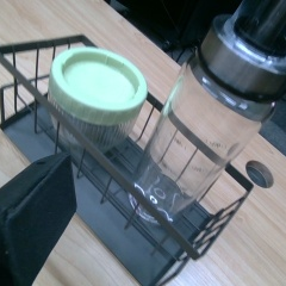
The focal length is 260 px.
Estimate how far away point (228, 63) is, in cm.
11.7
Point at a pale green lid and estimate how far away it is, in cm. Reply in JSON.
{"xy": [95, 89], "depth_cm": 20.9}
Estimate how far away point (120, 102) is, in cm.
20.0
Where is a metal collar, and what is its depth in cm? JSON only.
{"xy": [240, 65], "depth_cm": 11.5}
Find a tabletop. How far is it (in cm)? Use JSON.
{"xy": [261, 175], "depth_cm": 39.2}
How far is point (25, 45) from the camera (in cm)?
22.4
